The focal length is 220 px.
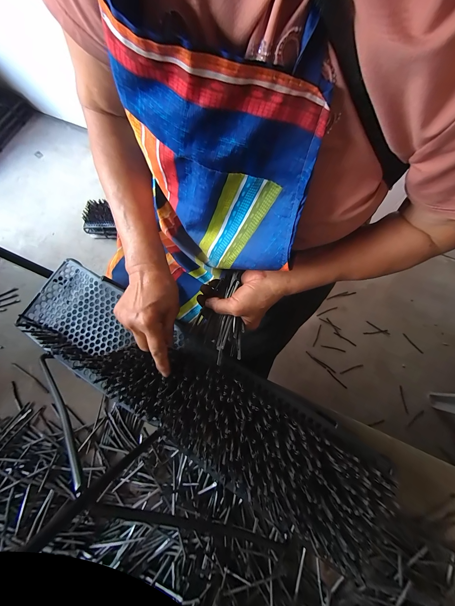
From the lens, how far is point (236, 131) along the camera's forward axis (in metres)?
0.160

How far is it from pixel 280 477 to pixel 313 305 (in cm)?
31.7

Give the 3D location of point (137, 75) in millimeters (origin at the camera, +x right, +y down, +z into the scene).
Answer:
(-56, -143, 141)

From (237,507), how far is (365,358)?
2.599 ft

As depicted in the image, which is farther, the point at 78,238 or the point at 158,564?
the point at 78,238

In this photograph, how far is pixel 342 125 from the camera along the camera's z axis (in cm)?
16.5

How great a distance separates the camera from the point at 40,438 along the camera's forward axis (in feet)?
1.341

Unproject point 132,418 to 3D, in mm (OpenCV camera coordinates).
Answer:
(-173, 211, 412)

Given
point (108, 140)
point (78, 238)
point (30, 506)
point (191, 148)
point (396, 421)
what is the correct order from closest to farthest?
point (191, 148) < point (108, 140) < point (30, 506) < point (396, 421) < point (78, 238)

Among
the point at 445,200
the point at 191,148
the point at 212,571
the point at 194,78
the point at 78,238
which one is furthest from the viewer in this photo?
the point at 78,238

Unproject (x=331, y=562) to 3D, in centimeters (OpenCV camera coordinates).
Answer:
(11.8, 29.4, 25.5)

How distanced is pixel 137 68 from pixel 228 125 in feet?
0.203

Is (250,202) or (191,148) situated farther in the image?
(250,202)

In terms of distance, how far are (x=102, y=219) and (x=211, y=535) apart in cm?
115.8

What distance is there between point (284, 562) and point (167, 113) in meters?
0.556

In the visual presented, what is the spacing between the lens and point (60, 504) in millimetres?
368

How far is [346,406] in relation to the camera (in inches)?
33.58

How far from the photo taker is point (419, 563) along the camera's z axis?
322 millimetres

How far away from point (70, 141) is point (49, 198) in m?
0.346

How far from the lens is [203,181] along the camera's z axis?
203 millimetres

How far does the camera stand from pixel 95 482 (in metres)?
0.384

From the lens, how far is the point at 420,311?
3.202 feet

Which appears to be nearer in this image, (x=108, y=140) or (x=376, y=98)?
(x=376, y=98)
